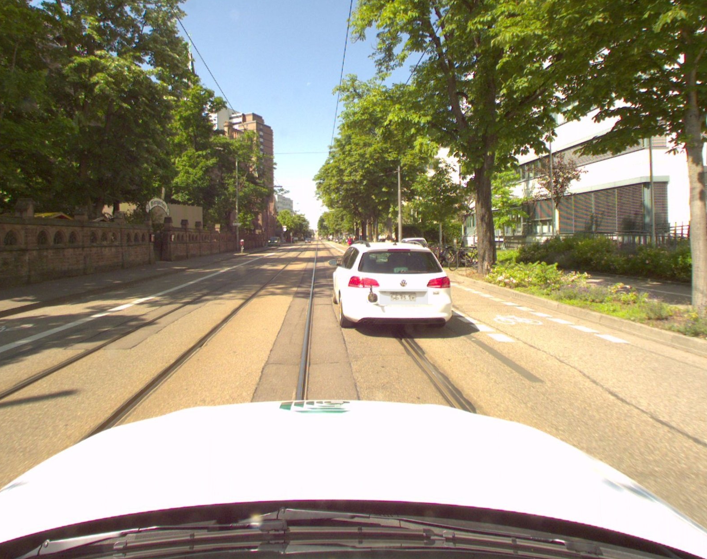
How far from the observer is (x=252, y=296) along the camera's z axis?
11711mm

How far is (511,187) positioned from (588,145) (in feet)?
79.7

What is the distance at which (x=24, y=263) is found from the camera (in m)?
13.3

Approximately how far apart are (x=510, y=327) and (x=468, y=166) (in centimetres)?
959

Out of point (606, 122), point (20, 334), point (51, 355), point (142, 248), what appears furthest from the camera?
point (142, 248)

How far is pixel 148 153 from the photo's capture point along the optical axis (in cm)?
2156

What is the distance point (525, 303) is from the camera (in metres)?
10.7

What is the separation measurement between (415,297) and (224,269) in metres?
18.6

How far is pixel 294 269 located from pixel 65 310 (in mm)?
11708

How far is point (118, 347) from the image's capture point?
6.10 m

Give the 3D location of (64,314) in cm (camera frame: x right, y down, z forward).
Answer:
(-651, 79, 916)

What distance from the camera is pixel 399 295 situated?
243 inches

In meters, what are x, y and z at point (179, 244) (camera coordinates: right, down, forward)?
(-12.39, -2.45, 29.26)

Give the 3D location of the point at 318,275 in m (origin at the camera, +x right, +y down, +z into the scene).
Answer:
(-1.52, -0.19, 17.35)

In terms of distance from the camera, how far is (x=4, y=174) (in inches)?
691

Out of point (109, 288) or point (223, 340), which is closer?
point (223, 340)

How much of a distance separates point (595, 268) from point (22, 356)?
17986 millimetres

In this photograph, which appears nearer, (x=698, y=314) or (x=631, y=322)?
(x=698, y=314)

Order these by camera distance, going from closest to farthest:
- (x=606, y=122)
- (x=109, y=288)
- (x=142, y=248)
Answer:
(x=606, y=122) < (x=109, y=288) < (x=142, y=248)

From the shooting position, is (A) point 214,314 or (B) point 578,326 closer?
(B) point 578,326

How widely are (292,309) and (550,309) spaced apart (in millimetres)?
5618

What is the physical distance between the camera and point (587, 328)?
792 centimetres

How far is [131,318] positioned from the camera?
8.42 metres
